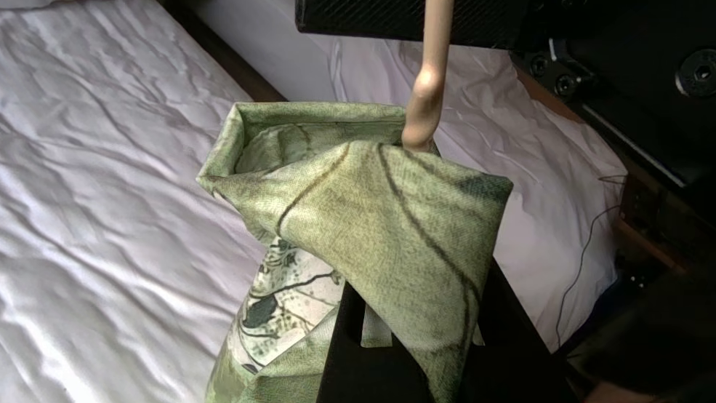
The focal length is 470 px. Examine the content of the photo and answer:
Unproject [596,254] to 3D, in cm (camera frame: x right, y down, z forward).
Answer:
(64.0, 14.2, 123.4)

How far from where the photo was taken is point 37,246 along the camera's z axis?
1.565 ft

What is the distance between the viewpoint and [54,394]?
1.248ft

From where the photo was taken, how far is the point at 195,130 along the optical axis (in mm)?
759

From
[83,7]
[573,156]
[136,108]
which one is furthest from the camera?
[573,156]

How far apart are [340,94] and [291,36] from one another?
0.274 metres

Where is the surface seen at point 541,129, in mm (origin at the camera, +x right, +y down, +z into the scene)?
(641, -253, 1640)

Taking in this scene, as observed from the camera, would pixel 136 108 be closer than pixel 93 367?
No

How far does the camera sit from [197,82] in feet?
2.865

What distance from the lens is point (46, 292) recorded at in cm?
44.4

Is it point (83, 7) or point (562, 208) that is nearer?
point (83, 7)

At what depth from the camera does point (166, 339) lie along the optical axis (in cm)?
46.2

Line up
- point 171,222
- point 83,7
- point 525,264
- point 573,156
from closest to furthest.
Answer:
point 171,222 → point 83,7 → point 525,264 → point 573,156

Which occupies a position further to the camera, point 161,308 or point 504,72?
point 504,72

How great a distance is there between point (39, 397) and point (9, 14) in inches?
25.87

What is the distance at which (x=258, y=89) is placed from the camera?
5.640 ft

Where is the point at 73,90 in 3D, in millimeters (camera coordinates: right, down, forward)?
(-411, -159, 691)

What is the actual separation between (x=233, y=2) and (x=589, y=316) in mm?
1548

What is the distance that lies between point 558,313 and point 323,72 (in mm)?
1014

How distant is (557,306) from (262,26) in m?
1.296

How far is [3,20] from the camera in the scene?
73.8 centimetres

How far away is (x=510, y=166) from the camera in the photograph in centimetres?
133.5

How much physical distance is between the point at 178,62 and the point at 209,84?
70mm
